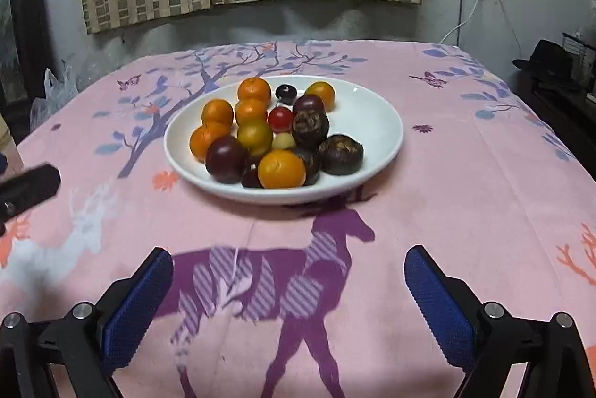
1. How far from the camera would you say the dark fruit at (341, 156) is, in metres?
0.256m
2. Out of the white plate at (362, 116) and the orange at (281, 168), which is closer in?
the orange
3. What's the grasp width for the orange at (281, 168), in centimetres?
3.5cm
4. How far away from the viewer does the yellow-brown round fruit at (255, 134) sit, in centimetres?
27.6cm
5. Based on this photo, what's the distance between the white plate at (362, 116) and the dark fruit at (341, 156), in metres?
0.111m
